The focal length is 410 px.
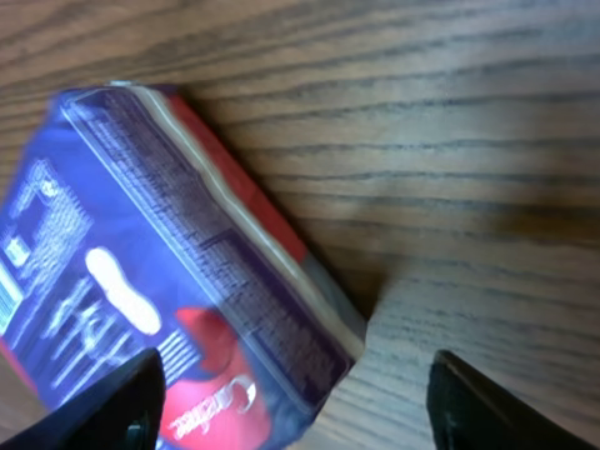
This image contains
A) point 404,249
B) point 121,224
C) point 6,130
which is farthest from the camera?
point 6,130

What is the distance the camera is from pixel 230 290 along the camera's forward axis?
108 mm

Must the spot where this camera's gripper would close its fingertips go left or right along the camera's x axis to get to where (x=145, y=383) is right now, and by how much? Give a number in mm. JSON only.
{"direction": "left", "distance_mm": 31}

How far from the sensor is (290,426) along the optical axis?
0.347ft

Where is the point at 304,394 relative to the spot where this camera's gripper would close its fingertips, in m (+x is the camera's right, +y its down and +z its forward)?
(0.003, 0.010, 0.011)

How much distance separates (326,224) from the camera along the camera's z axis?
0.144 meters

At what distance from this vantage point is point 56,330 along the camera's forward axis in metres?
0.134

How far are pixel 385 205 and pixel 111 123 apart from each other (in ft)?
0.283

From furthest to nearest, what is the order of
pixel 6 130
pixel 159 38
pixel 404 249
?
pixel 6 130, pixel 159 38, pixel 404 249

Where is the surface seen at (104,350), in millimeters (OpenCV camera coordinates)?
(-61, 39, 125)

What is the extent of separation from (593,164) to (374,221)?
0.203 feet

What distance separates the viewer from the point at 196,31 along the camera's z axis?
147 millimetres

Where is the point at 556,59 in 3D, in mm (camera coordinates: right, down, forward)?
(66, -42, 103)

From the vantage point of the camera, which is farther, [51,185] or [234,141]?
[234,141]

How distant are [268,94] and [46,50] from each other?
120 mm

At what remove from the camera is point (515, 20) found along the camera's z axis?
105 mm

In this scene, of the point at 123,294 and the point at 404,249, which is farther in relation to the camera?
the point at 404,249

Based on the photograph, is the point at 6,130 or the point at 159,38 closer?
the point at 159,38

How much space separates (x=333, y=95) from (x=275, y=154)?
30 mm

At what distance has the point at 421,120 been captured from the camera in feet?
0.399

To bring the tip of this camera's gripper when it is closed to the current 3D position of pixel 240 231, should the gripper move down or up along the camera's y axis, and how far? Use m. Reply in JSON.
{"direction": "up", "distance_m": 0.032}

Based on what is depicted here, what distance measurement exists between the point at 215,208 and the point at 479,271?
3.25 inches

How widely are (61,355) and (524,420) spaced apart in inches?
5.44

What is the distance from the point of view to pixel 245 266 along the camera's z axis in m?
0.113

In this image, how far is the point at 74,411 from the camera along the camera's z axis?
6.3 centimetres

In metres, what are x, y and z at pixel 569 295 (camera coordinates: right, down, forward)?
(0.077, 0.020, 0.116)

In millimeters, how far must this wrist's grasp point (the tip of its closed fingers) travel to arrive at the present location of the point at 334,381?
23
